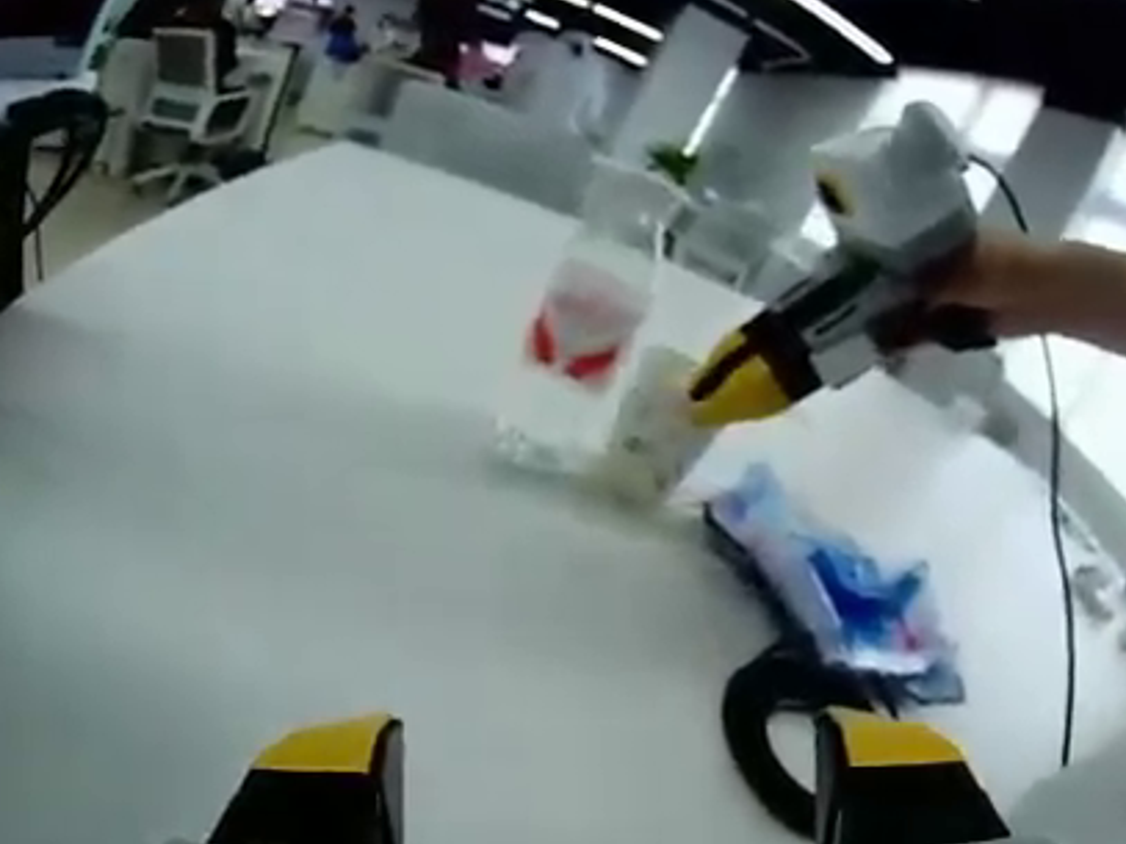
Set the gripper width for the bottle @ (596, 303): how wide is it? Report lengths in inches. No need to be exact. 2 inches
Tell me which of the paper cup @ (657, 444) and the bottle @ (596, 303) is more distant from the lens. The paper cup
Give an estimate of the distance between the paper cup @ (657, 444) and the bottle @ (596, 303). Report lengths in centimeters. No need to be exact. 9 centimeters
